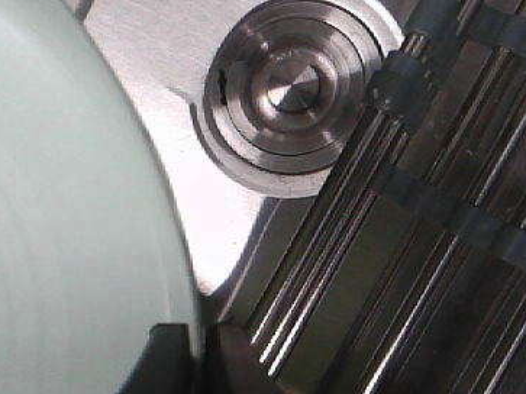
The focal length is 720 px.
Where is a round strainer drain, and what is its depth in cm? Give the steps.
Position in the image: (290, 71)
Edge pixels: (238, 180), (332, 1)
Span in the image = √((332 - 238)² + (180 - 1)²) = 202 px
Physical span ≈ 12.1 cm
Depth = focal length × physical span / span in the image = 720 × 12.1 / 202 = 43.1 cm
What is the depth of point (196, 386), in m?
0.108
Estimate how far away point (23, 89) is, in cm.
13.2
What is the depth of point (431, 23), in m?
0.220
